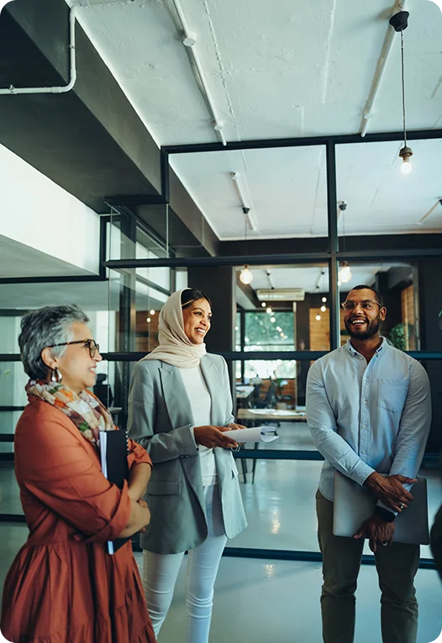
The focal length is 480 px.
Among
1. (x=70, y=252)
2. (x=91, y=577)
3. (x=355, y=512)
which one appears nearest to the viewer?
(x=91, y=577)

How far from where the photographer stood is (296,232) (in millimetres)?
6387

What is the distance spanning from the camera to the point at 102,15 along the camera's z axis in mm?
2299

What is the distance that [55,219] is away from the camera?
3535 millimetres

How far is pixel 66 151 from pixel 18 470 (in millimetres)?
2351

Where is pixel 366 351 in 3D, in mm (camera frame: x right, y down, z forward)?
(618, 126, 2027)

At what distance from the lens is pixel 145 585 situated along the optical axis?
1818 mm

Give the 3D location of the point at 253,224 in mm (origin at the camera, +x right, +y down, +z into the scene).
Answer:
(409, -1226, 6043)

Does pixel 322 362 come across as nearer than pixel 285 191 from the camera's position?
Yes

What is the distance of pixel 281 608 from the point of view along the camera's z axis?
2543mm

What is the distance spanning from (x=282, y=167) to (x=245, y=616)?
334 cm

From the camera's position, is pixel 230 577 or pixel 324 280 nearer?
pixel 230 577

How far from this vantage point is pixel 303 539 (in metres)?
3.53

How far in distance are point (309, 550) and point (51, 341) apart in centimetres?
275

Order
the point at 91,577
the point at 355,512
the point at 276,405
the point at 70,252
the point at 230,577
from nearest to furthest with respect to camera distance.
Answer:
the point at 91,577 < the point at 355,512 < the point at 230,577 < the point at 70,252 < the point at 276,405

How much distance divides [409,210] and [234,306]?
261 centimetres

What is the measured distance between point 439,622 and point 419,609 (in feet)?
0.43

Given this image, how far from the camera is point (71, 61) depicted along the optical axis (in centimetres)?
220

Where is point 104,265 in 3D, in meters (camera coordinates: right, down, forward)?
(-0.88, -0.42, 3.63)

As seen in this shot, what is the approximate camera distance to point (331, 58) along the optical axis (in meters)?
2.63

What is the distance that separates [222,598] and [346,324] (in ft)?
5.68

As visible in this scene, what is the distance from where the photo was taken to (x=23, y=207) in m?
3.10

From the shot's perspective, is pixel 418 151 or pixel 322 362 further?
pixel 418 151
